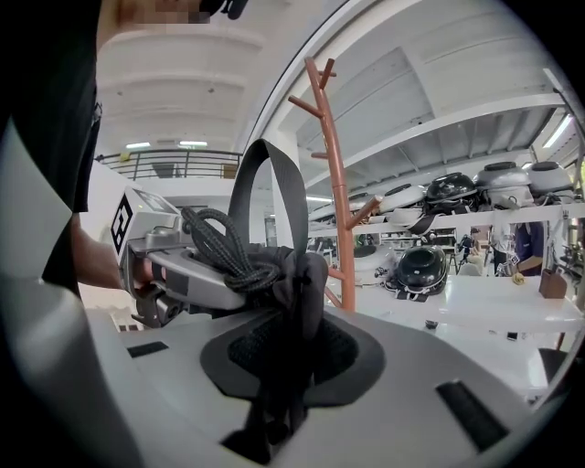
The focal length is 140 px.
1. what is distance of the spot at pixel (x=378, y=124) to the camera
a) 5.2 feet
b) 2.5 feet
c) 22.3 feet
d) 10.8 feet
a)
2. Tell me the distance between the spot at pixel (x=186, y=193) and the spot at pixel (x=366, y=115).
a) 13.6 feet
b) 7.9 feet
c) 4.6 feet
a)
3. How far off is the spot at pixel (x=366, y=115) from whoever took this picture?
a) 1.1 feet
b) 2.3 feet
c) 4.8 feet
c)
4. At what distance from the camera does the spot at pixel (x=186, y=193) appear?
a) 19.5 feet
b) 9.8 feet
b)
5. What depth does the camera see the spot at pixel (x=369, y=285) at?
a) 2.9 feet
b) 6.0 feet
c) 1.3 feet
a)
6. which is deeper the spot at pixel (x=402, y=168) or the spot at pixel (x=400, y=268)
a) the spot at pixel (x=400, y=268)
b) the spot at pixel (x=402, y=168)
b)
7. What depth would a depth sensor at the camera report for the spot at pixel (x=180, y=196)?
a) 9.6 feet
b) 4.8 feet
a)
